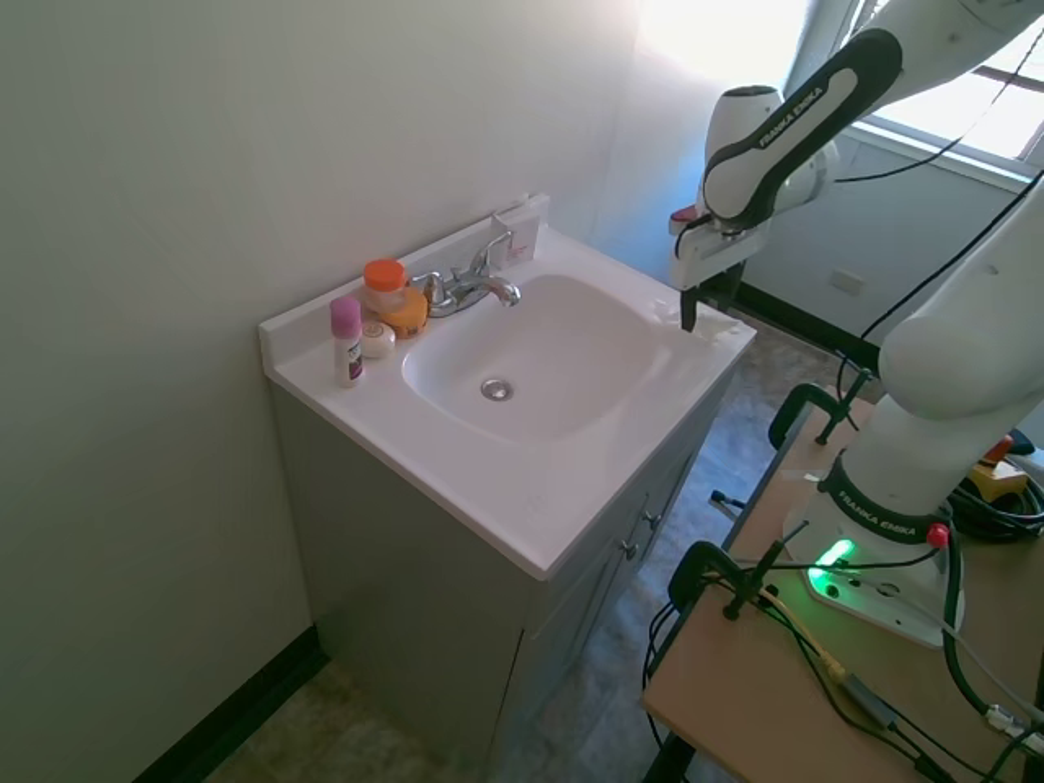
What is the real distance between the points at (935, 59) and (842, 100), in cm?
8.0
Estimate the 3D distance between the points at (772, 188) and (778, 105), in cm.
15.0
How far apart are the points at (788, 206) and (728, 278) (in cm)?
25.2
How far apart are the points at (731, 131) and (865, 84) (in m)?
0.218
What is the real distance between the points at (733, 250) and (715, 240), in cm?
6.0
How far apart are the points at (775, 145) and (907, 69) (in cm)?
13.4
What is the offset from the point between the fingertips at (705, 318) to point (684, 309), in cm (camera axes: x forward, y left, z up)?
-4.5, 4.6, 1.0
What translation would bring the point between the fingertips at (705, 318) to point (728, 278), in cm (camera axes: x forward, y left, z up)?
-1.9, -3.1, 6.3
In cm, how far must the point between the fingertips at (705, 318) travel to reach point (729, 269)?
8.5
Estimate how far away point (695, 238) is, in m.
0.889
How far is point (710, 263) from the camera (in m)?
0.934
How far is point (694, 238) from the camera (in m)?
0.890
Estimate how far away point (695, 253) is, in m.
0.897
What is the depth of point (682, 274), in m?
0.909
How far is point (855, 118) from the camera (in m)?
0.647
